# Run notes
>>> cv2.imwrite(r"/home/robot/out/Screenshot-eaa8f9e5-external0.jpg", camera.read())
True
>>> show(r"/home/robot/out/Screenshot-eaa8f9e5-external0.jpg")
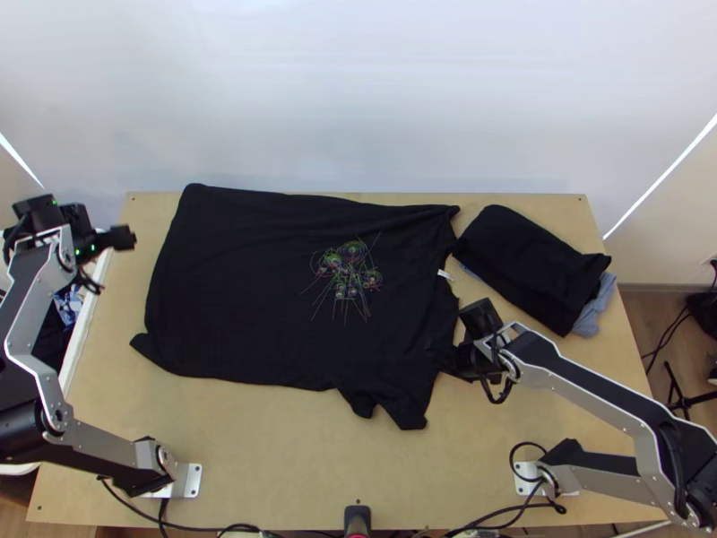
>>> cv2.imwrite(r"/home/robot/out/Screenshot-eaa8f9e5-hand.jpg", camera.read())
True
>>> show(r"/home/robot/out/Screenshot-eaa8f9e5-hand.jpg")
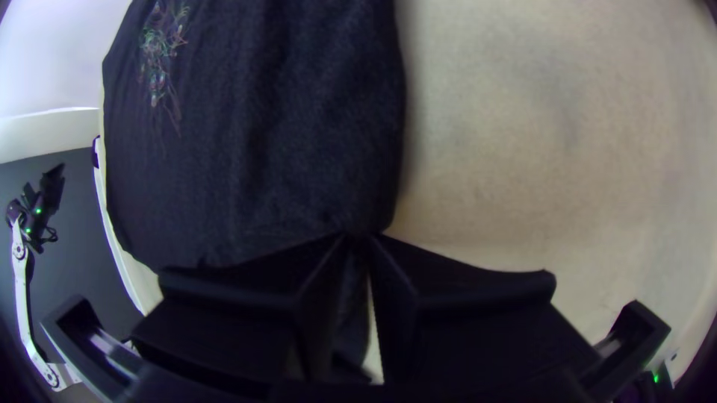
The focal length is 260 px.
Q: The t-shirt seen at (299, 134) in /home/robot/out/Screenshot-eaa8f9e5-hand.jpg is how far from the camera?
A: approx. 122 mm
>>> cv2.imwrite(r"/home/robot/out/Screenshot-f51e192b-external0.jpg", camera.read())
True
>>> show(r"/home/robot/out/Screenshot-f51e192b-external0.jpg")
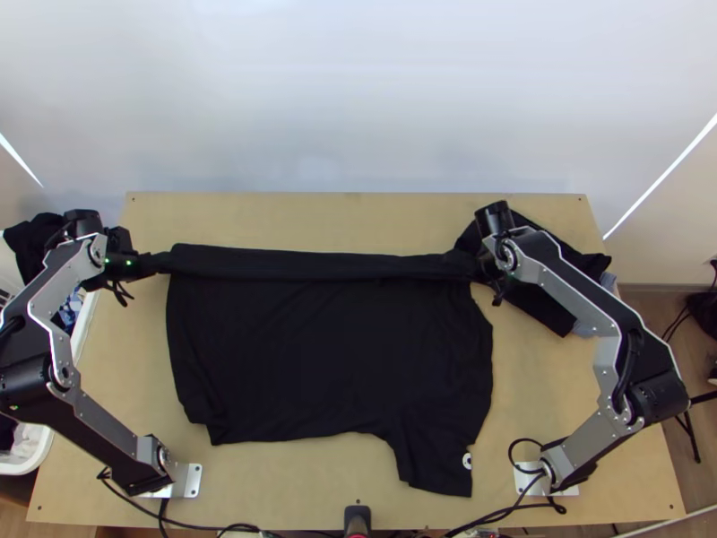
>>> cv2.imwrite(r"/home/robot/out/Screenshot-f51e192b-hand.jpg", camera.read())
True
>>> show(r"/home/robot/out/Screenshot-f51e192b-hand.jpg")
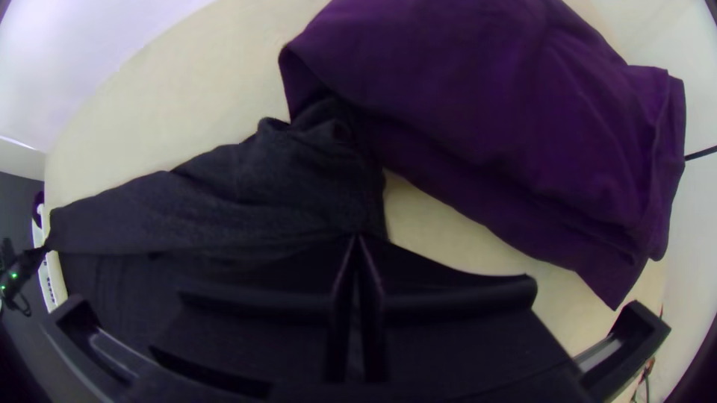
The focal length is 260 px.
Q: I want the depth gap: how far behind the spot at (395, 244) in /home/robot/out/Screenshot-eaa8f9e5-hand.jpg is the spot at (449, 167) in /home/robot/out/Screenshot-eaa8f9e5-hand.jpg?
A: approx. 21 mm
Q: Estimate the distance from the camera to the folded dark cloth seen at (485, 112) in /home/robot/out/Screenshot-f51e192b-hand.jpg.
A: approx. 117 mm
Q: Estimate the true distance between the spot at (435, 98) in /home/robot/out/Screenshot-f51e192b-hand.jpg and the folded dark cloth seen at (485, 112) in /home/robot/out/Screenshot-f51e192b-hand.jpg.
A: approx. 28 mm
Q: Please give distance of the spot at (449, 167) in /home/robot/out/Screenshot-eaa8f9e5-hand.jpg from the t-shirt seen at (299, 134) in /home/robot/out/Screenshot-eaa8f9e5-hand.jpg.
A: approx. 71 mm
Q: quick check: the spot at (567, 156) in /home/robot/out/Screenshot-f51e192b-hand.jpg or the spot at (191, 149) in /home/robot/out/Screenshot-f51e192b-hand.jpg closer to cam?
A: the spot at (567, 156) in /home/robot/out/Screenshot-f51e192b-hand.jpg
